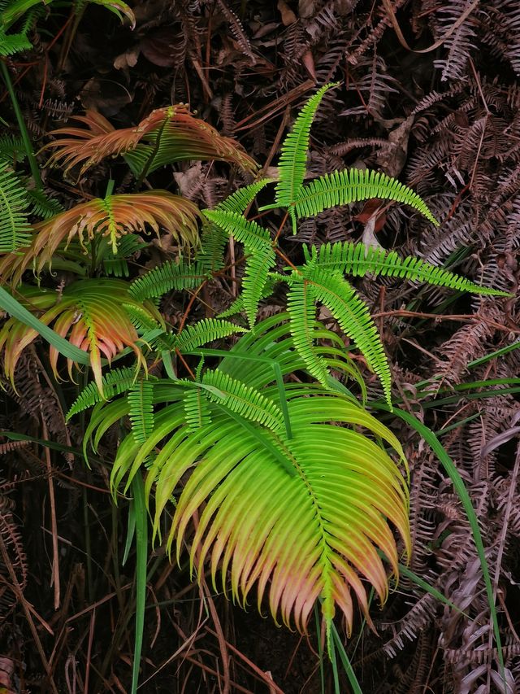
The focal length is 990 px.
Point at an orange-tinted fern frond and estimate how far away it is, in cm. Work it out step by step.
Position in the image: (145, 141)
Opposite edges: (45, 145), (240, 146)
Apparent span = √((240 - 45)² + (146 - 145)²) = 195 px
Real span ≈ 17.7 cm
Distance from the camera = focal length · real span / apparent span = 990 · 17.7 / 195 = 89.9 cm
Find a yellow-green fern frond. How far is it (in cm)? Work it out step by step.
Position in the image: (354, 193)
Opposite edges: (299, 191), (421, 198)
Apparent span = √((421 - 299)² + (198 - 191)²) = 122 px
Real span ≈ 10.2 cm
Distance from the camera = focal length · real span / apparent span = 990 · 10.2 / 122 = 82.8 cm
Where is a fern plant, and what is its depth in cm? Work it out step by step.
Position in the image: (264, 456)
Opposite edges: (120, 373), (396, 570)
Apparent span = √((396 - 120)² + (570 - 373)²) = 339 px
Real span ≈ 27.1 cm
Distance from the camera = focal length · real span / apparent span = 990 · 27.1 / 339 = 79.1 cm
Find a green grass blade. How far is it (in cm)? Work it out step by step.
Position in the image: (470, 517)
Opposite edges: (396, 408), (506, 693)
Apparent span = √((506 - 396)² + (693 - 408)²) = 305 px
Real span ≈ 25.9 cm
Distance from the camera = focal length · real span / apparent span = 990 · 25.9 / 305 = 84.1 cm
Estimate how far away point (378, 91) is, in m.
1.061
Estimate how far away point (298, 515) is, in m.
0.753
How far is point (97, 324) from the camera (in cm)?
81.8
